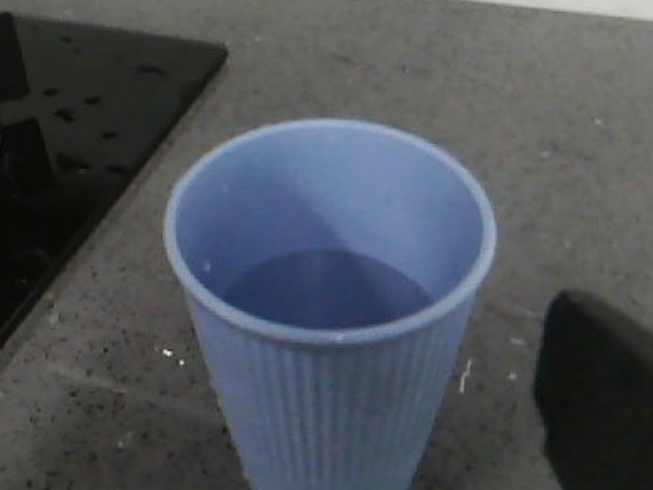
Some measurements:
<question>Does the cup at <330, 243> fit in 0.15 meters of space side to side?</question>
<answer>yes</answer>
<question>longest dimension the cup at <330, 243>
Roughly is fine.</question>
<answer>about 0.11 meters</answer>
